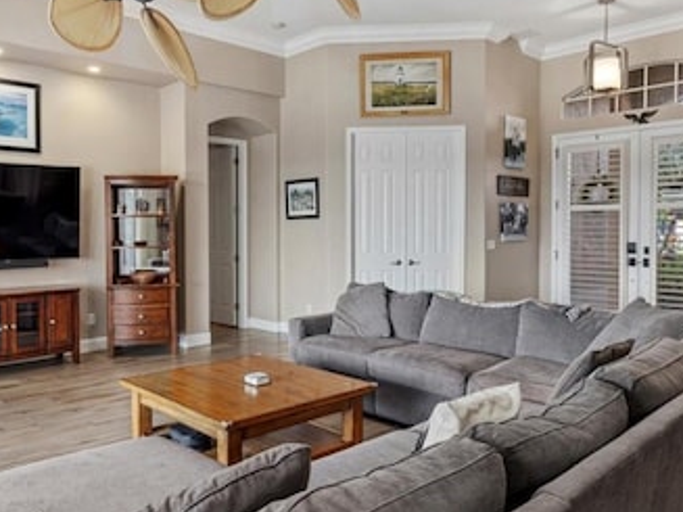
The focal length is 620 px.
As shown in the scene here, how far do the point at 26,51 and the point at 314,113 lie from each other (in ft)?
9.82

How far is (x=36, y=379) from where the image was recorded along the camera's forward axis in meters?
4.74

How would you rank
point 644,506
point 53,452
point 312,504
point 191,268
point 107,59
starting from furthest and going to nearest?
point 191,268 → point 107,59 → point 53,452 → point 644,506 → point 312,504

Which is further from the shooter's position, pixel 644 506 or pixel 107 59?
pixel 107 59

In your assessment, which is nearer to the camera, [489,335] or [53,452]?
[53,452]

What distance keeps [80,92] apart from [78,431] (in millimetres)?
3475

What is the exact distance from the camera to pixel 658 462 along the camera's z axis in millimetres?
1879

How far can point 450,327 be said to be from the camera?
431 cm

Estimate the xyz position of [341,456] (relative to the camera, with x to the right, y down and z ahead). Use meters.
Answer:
(-0.01, 0.72, 2.27)

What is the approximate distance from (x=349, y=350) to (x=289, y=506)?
3.11 m

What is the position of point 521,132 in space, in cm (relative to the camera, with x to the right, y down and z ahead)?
(192, -136, 717)

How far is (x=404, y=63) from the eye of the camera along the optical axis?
6615 millimetres

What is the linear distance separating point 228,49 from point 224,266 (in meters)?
2.78

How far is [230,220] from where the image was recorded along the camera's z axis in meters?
7.81

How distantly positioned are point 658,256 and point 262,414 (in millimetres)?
5354

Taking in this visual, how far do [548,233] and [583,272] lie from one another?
1.91 ft

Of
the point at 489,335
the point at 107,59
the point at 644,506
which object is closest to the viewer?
the point at 644,506

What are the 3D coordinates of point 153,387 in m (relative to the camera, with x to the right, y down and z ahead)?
(-1.00, 0.70, 3.19)

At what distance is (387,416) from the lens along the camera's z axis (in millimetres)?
4004

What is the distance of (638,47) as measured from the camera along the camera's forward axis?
6863 millimetres

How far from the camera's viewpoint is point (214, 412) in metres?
2.81

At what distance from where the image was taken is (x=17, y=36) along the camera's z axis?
4698mm

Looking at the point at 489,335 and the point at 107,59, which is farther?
the point at 107,59
